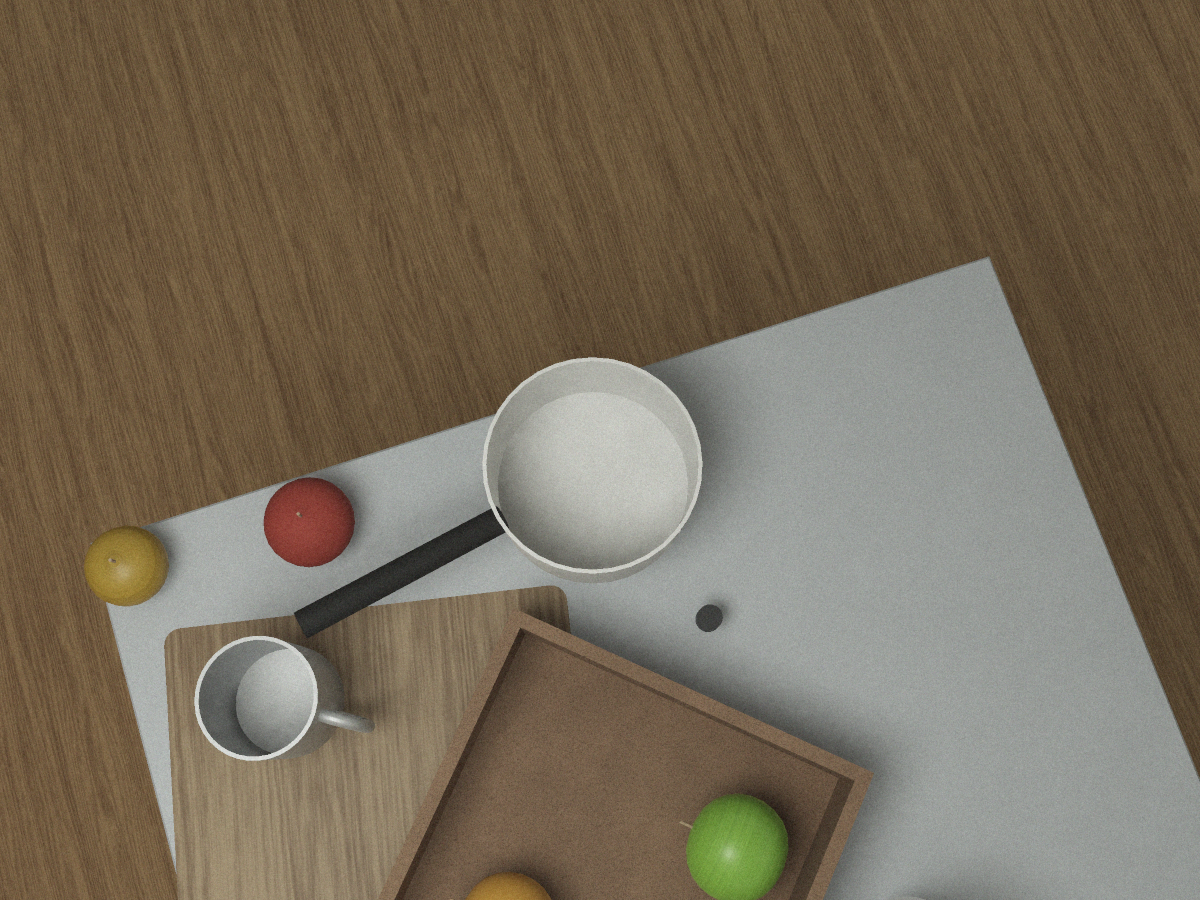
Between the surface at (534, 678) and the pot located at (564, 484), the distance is 16.2 centimetres.
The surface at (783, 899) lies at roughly 111.6 centimetres from the camera.
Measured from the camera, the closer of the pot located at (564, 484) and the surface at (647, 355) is the pot located at (564, 484).
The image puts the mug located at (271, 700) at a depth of 114.6 centimetres.
